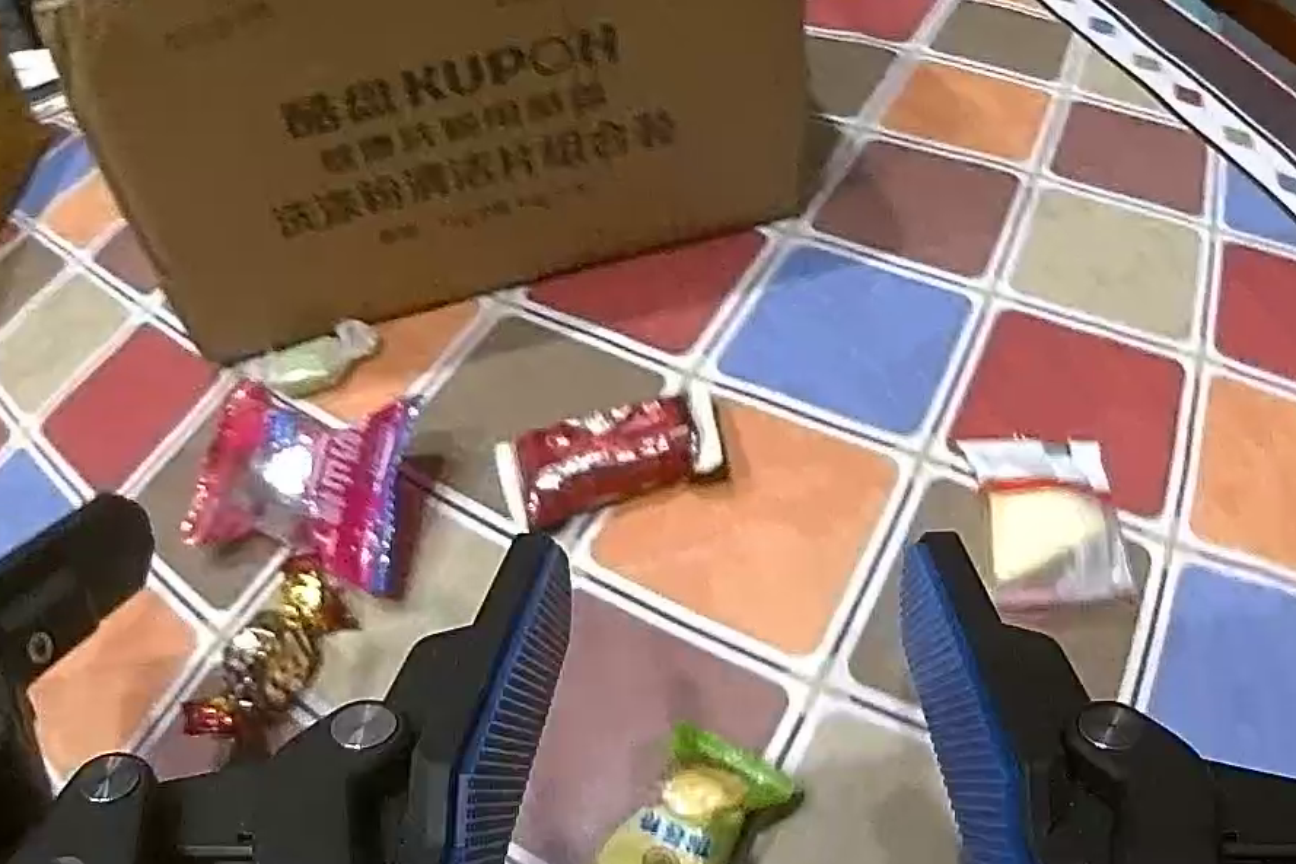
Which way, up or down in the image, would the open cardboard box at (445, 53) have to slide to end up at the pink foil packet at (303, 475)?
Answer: down
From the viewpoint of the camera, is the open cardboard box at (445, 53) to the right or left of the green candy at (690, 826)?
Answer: left
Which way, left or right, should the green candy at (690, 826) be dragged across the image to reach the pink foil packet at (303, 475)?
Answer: left
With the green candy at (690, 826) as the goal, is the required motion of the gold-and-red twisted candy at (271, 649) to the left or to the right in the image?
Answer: right
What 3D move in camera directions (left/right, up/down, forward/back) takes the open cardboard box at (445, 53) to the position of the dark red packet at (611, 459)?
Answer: right: 5.0 cm / down: 11.4 cm / back: 0.2 cm
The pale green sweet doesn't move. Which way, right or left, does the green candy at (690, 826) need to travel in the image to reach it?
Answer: left
